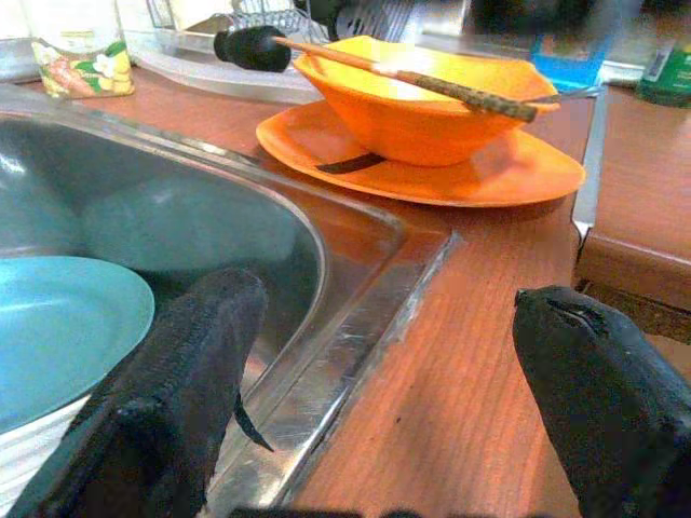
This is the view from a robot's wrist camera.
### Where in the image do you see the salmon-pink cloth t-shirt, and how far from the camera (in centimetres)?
I can't spot any salmon-pink cloth t-shirt.

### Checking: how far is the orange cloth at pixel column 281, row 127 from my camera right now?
I can't spot any orange cloth.

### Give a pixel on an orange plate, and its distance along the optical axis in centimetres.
column 507, row 178, 31.3 centimeters

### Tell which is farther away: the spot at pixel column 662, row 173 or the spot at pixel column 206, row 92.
My answer is the spot at pixel column 206, row 92.

